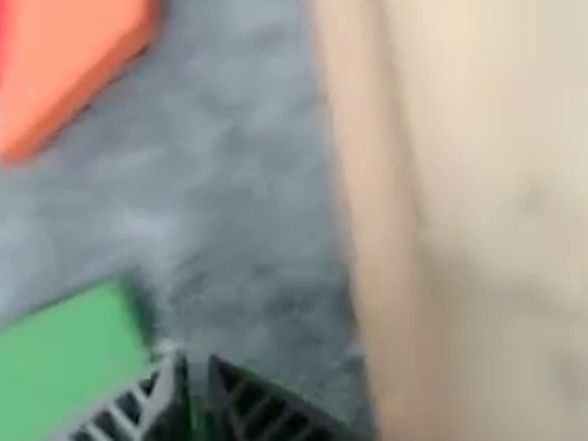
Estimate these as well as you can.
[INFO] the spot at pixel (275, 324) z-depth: 149 millimeters
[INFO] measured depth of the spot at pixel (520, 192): 147 millimeters
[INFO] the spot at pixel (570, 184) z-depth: 146 millimeters
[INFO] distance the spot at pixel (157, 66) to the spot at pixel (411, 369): 68 millimeters
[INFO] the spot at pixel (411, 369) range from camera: 140 millimeters
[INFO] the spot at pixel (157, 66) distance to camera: 162 millimeters
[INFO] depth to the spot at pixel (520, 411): 139 millimeters
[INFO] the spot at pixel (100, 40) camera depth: 157 millimeters
